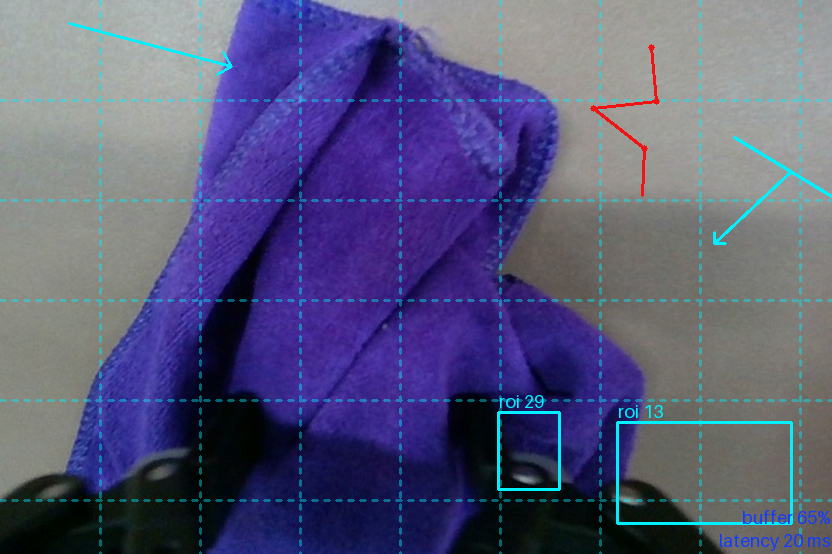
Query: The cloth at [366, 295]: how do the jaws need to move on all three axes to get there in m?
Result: Right 0.003m, up 0.048m, back 0.034m.
